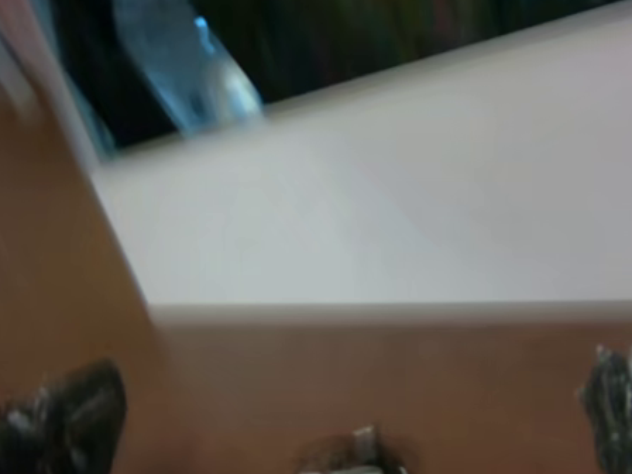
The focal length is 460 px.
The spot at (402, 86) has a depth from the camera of 64.6 centimetres.
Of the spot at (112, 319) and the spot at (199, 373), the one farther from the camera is the spot at (112, 319).
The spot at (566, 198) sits 58.9 centimetres from the camera.
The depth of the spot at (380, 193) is 73.0 centimetres.
